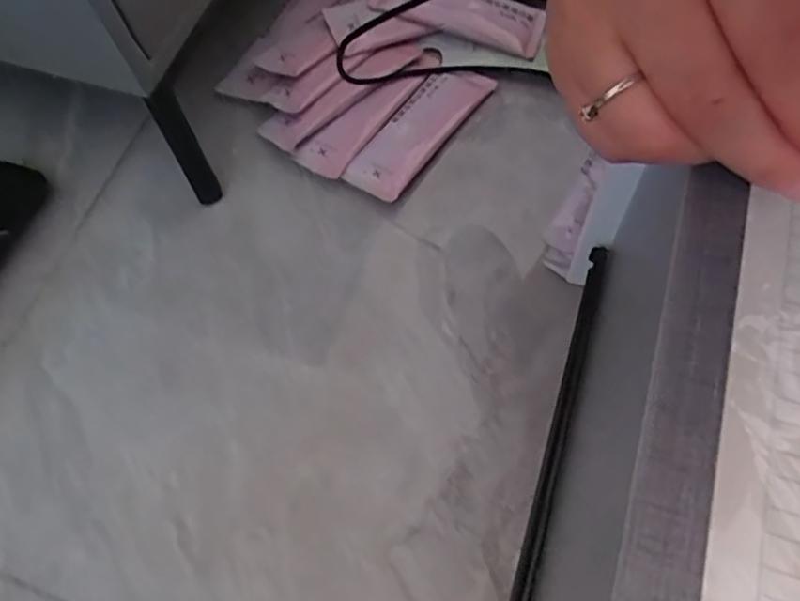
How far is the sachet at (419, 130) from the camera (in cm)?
53.7
